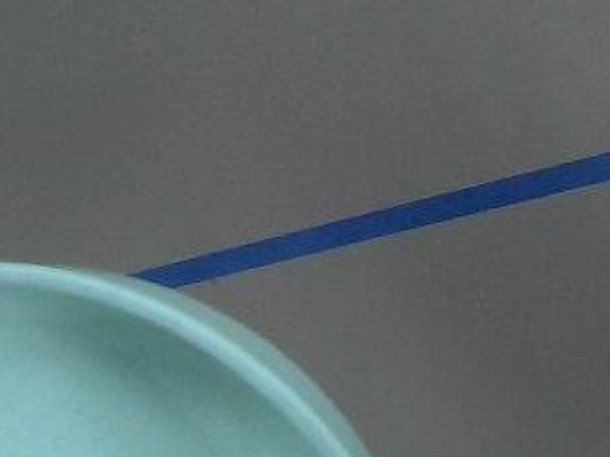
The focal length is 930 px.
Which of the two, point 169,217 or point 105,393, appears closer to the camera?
point 105,393

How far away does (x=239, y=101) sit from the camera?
340 mm

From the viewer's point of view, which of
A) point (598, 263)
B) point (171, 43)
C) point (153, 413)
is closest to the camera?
point (153, 413)

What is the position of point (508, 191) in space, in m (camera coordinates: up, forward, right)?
(0.013, 0.323, 0.072)

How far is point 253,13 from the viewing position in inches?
13.07

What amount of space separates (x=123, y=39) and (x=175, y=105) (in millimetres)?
32

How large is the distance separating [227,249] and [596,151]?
0.460 ft

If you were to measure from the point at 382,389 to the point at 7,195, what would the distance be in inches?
6.50

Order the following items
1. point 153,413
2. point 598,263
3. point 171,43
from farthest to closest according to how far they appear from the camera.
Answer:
point 171,43, point 598,263, point 153,413

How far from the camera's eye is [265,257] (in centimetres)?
35.1

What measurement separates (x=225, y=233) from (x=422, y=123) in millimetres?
86

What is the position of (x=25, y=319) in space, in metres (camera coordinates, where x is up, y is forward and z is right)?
(-0.018, 0.189, -0.056)

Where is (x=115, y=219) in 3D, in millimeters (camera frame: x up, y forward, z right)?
(4, 362, -73)

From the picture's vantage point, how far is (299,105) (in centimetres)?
33.5

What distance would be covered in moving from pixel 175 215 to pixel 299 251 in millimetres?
50

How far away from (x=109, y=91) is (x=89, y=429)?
0.186m

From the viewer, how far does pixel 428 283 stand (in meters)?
0.337

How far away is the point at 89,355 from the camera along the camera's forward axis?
19.1 cm

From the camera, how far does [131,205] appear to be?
359 millimetres

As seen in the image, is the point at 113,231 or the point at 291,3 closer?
the point at 291,3

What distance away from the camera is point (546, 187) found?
32.0 centimetres

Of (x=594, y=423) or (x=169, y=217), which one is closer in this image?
(x=594, y=423)

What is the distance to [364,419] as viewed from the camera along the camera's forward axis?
0.354 meters
